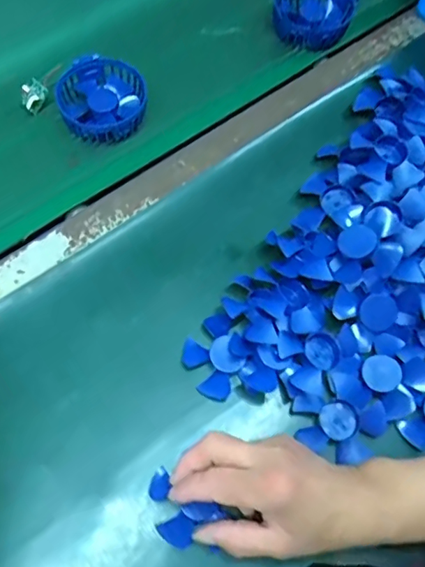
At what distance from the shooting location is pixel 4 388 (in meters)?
0.40

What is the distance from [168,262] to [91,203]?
9.9 centimetres

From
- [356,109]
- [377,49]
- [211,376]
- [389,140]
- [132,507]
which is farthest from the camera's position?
[377,49]

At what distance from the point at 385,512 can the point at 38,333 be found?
0.29m

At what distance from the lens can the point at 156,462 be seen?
0.39m

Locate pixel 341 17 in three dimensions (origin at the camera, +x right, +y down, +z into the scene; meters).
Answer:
(0.149, -0.307, 0.615)

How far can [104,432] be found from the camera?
1.322 feet

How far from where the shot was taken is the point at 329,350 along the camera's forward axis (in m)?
0.43

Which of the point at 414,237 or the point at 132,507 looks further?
the point at 414,237

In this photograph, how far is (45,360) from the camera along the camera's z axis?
416 mm

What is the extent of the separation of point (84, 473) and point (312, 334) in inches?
8.37

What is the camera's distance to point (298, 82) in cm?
59.1

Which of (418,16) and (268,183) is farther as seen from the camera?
(418,16)

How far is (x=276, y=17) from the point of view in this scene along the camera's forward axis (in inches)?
24.01

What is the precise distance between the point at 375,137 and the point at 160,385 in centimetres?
30.6

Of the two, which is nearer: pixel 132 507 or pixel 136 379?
pixel 132 507

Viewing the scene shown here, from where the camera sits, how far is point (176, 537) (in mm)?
359

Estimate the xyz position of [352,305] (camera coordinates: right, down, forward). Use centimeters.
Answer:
(12.0, 1.9, 44.8)

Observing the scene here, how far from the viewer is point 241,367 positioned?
0.42 m

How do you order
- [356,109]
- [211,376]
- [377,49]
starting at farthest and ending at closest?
[377,49]
[356,109]
[211,376]

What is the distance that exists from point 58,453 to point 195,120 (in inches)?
14.44

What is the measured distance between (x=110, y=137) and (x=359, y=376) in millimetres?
331

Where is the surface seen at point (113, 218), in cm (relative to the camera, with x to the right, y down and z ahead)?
(-9.4, -6.1, 48.5)
